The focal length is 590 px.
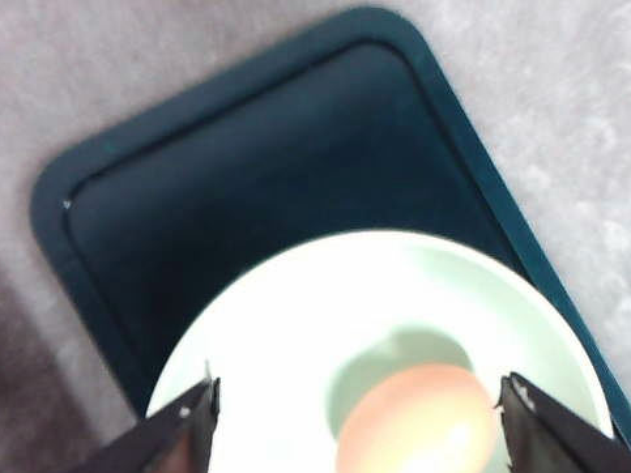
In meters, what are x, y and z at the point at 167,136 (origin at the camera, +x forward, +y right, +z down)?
(0.230, -0.055, -0.037)

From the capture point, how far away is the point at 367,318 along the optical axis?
0.211m

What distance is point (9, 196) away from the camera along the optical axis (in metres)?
0.233

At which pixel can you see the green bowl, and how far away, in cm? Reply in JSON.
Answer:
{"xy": [271, 369], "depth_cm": 20.7}

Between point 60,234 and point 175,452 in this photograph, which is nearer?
point 175,452

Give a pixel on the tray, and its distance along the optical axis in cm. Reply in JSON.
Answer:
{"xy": [258, 158], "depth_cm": 23.1}

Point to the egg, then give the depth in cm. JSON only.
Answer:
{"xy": [416, 439], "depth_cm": 19.2}

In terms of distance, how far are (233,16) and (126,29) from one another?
1.61 inches

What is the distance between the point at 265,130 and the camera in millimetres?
231

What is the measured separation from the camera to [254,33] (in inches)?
9.35

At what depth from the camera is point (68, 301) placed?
0.753ft

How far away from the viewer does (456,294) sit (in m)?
0.193

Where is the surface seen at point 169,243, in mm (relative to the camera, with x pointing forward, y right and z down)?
(229, -55, 3)

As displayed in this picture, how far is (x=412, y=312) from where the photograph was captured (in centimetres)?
20.8

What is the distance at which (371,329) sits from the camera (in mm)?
213

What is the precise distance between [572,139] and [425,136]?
61mm

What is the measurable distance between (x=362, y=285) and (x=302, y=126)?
70 mm

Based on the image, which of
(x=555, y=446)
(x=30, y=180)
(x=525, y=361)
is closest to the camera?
(x=555, y=446)

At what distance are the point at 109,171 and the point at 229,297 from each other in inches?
3.51

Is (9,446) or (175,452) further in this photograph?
(9,446)
